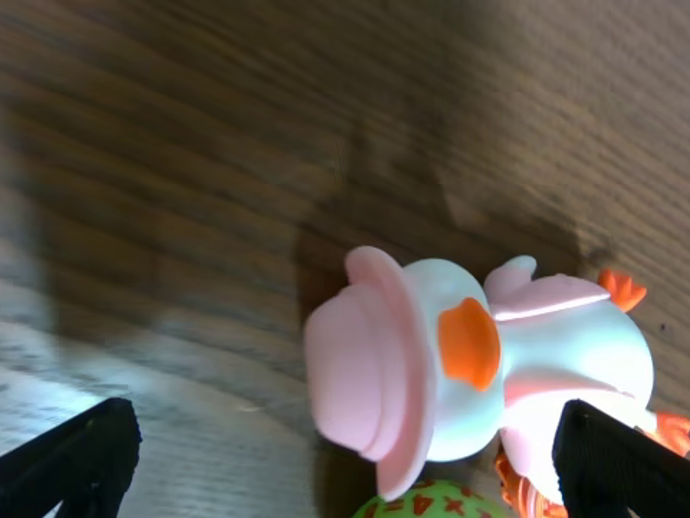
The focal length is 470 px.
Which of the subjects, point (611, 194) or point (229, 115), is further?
point (611, 194)

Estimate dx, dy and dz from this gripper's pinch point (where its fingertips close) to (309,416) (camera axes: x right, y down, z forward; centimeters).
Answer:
(-0.9, 1.8, 5.8)

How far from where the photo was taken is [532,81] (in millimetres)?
158

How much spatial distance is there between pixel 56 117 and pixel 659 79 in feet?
0.67

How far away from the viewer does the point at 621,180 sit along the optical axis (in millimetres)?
180

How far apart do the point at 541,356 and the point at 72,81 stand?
14.0 centimetres

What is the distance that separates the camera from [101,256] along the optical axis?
123 millimetres

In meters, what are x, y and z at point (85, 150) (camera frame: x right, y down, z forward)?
(-0.066, -0.028, 0.117)

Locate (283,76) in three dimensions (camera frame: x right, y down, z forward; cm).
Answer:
(-1.7, -5.1, 13.0)

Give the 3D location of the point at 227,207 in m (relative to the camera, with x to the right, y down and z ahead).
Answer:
(-0.033, -0.014, 0.132)

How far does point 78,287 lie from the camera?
122mm

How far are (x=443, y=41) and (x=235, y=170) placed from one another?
76mm

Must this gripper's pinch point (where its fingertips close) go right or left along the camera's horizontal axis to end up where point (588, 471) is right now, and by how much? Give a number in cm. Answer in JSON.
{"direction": "right", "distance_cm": 4.7}

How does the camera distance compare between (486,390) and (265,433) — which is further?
(265,433)

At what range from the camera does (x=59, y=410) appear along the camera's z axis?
0.13 meters

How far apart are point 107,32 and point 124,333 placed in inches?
3.07

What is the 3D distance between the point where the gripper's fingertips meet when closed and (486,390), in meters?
0.04

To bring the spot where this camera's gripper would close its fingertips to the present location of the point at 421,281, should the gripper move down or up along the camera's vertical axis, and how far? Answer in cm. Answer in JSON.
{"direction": "up", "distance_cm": 2.8}

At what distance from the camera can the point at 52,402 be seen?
125mm

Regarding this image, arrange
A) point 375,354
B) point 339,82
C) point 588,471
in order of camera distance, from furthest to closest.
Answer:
point 339,82, point 375,354, point 588,471

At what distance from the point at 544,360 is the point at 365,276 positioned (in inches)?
2.10

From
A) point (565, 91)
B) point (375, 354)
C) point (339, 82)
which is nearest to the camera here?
point (375, 354)

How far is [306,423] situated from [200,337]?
0.05 meters

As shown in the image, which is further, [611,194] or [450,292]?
[611,194]

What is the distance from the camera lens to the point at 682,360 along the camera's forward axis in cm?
21.4

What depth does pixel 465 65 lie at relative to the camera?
0.487ft

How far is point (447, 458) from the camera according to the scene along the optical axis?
121mm
